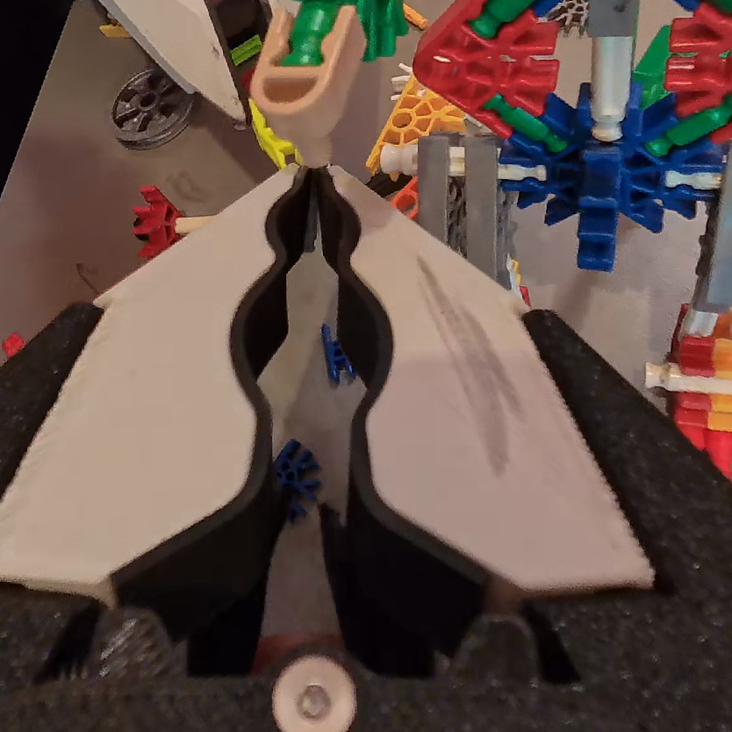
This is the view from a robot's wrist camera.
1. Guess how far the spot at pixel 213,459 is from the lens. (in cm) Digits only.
7.6
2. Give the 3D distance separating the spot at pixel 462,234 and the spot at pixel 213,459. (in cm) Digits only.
9.2
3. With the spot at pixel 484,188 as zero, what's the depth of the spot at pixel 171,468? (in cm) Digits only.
-5.9
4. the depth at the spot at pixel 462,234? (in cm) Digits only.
15.2
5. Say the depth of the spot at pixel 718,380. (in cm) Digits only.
16.0
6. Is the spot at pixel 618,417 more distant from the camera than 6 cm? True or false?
true
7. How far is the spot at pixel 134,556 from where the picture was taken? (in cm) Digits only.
6.8
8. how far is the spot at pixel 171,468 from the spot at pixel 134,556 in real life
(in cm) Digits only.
1.0
